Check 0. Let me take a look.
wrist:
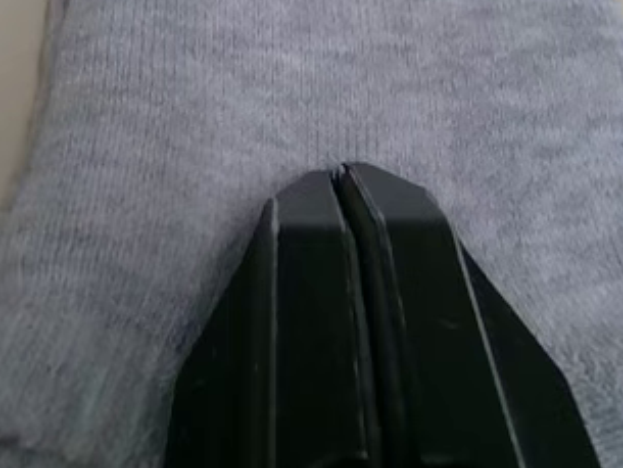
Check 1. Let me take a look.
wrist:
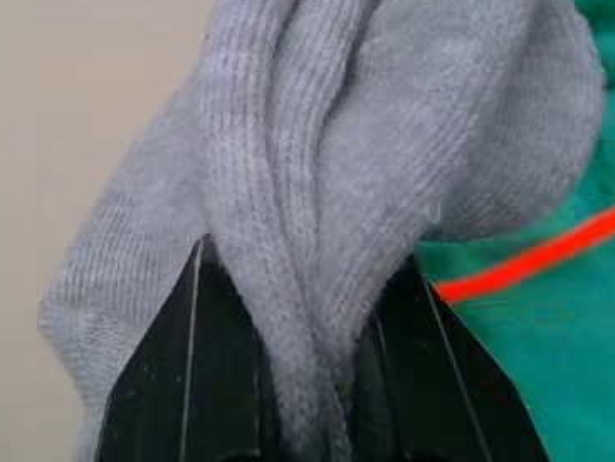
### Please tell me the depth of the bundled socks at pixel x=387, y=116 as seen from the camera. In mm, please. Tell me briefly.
74 millimetres, roughly.

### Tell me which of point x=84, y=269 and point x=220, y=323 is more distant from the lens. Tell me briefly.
point x=84, y=269

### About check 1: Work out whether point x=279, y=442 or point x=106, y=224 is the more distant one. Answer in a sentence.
Point x=106, y=224 is more distant.

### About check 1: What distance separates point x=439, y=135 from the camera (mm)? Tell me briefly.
About 70 millimetres.

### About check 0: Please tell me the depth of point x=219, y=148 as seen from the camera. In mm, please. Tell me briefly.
Approximately 94 millimetres.

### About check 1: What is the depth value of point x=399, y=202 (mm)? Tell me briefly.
Around 68 millimetres.

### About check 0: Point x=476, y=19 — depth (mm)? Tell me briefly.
Estimated at 108 millimetres.

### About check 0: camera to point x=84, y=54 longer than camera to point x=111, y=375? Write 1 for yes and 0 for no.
1

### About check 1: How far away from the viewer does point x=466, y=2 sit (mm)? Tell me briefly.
About 77 millimetres.

